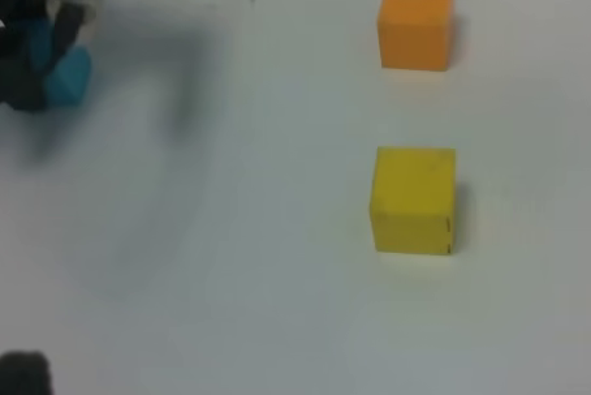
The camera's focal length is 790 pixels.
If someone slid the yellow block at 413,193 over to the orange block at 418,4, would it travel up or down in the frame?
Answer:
Up.
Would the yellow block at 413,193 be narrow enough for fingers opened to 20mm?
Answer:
Nope.
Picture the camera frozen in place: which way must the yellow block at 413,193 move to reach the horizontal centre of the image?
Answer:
Left.
